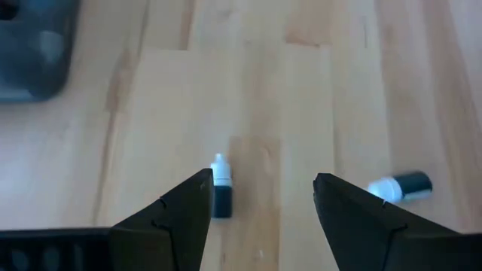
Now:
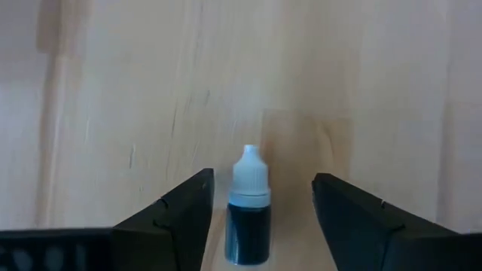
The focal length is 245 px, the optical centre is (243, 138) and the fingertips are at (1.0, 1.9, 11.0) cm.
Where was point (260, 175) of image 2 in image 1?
[225, 169]
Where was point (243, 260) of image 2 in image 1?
[216, 217]
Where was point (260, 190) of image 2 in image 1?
[225, 176]
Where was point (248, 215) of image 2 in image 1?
[221, 191]
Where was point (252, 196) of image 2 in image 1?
[221, 179]
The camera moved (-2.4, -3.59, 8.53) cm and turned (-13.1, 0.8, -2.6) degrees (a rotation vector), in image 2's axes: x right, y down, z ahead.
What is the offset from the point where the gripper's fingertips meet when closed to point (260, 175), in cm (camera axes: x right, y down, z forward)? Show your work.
Match in image 1: (225, 169)
Lens distortion: small
Without the rotation = (225, 169) rotated by (13.1, -0.8, 2.6) degrees = (221, 112)
Disparity in y = 112 - 175 = -63 px
Pixels from centre = 112 - 138 = -26 px
Depth = (focal length · move down - pixels from centre · move ahead) / disparity = (245 · (-3.59) - (-26) · 8.53) / (-63) = (-879.55 - (-221.78)) / (-63) = -657.77 / (-63) = 10.4 cm
Right of the camera = (x - centre x) · depth / focal length = (260 - 243) · 10.4 / 245 = 0.7 cm
Down from the camera = (y - centre y) · depth / focal length = (175 - 138) · 10.4 / 245 = 1.6 cm
From the fingertips = (right, down, depth) - fingertips = (0.7, 1.6, 10.4) - (1.0, 1.9, 11.0) = (-0.3, -0.3, -0.6) cm
Would closing now pinch that exact spot? yes
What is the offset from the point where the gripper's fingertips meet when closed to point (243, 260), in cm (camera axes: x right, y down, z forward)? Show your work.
Match in image 1: (216, 217)
Lens distortion: small
Without the rotation = (216, 217) rotated by (13.1, -0.8, 2.6) degrees = (212, 157)
Disparity in y = 157 - 260 = -103 px
Pixels from centre = 157 - 138 = 19 px
Depth = (focal length · move down - pixels from centre · move ahead) / disparity = (245 · (-3.59) - 19 · 8.53) / (-103) = (-879.55 - 162.07) / (-103) = -1041.62 / (-103) = 10.1 cm
Right of the camera = (x - centre x) · depth / focal length = (243 - 243) · 10.1 / 245 = 0.0 cm
Down from the camera = (y - centre y) · depth / focal length = (260 - 138) · 10.1 / 245 = 5.0 cm
From the fingertips = (right, down, depth) - fingertips = (0.0, 5.0, 10.1) - (1.0, 1.9, 11.0) = (-1.0, 3.1, -0.9) cm
Would closing now pinch that exact spot? no
